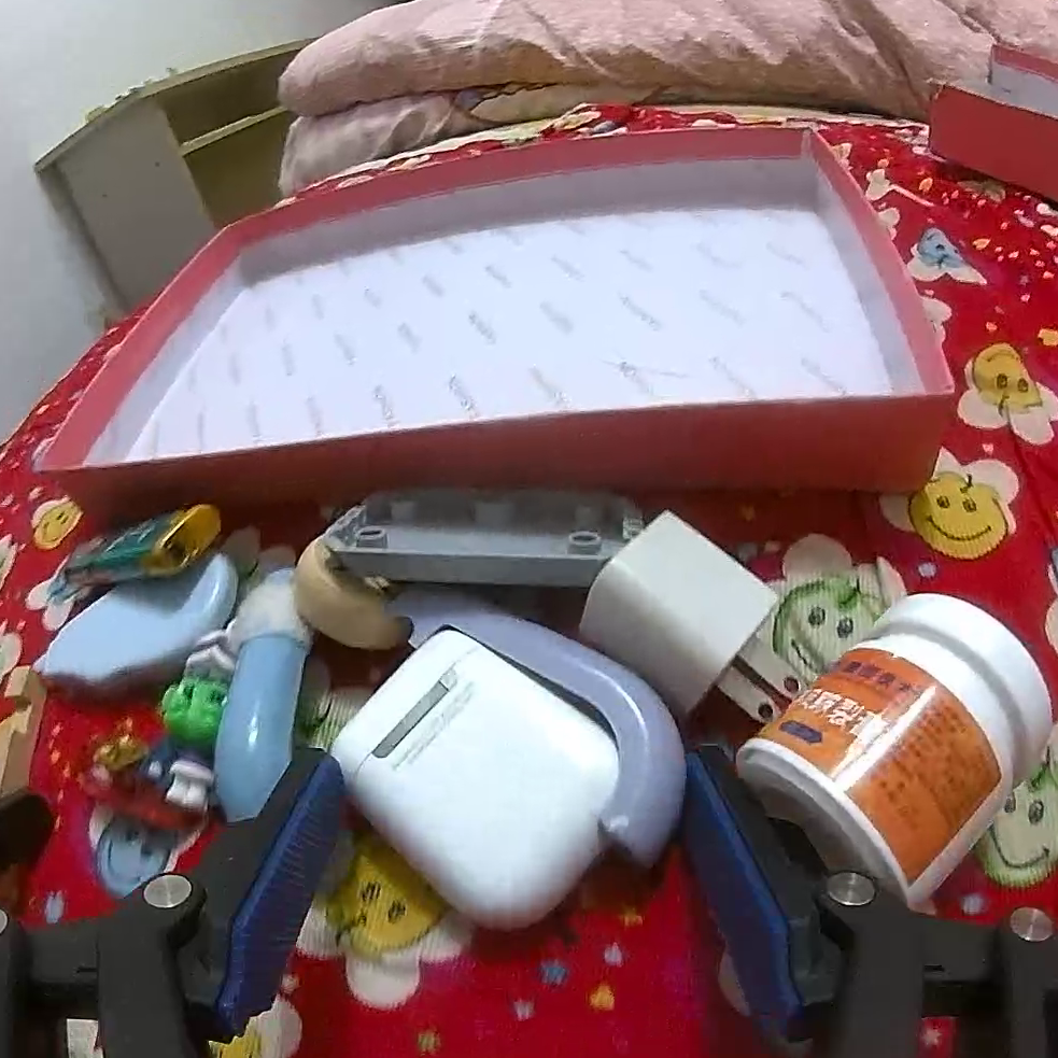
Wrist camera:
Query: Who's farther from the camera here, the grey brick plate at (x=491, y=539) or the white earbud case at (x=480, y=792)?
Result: The grey brick plate.
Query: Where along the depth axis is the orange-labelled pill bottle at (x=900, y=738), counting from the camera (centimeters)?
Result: 8.1 cm.
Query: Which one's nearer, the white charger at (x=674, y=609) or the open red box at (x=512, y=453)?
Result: The white charger.
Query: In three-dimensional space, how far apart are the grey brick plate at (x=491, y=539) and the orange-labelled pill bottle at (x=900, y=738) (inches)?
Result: 3.4 in.
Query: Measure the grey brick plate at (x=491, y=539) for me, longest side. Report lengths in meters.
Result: 0.067 m.
